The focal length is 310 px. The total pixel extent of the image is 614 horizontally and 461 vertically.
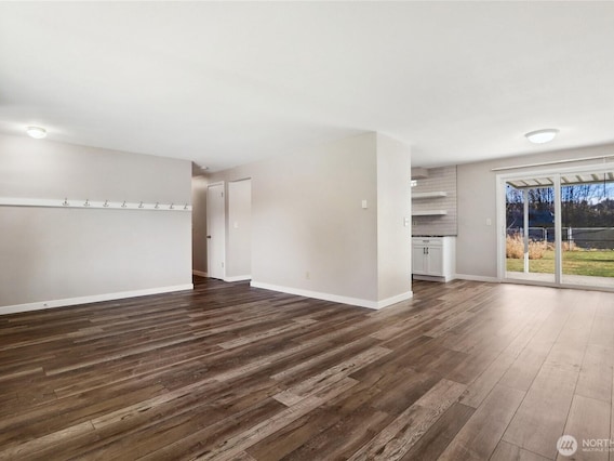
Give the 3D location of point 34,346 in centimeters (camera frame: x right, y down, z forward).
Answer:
(-262, 112, 306)

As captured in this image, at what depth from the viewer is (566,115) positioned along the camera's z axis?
377cm

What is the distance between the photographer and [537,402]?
196 centimetres

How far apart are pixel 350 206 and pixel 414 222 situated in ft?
11.9

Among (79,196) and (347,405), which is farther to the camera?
(79,196)

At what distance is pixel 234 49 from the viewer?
7.84 feet

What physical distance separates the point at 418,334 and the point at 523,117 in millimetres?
2963

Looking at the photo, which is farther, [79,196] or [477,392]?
[79,196]

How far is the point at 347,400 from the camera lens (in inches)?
79.0

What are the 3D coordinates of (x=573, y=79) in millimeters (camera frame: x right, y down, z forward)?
(2451, -1385, 2861)

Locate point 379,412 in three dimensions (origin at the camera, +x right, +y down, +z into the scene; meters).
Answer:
(0.44, 1.09, 1.87)

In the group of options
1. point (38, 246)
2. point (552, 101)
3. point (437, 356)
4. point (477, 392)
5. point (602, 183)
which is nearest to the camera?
point (477, 392)

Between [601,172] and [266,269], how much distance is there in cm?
610

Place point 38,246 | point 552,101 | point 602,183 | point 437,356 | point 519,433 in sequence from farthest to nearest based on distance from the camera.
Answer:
point 602,183 → point 38,246 → point 552,101 → point 437,356 → point 519,433

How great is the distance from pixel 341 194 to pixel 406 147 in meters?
1.41

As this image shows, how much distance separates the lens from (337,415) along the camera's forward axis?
1.85 metres

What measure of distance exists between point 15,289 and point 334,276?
447cm

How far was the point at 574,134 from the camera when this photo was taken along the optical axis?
4.59 m

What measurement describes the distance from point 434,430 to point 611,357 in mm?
2078

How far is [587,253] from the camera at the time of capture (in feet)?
18.2

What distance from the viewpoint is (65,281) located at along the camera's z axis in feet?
15.6

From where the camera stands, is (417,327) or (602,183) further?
(602,183)

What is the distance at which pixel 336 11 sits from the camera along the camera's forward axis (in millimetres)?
1974
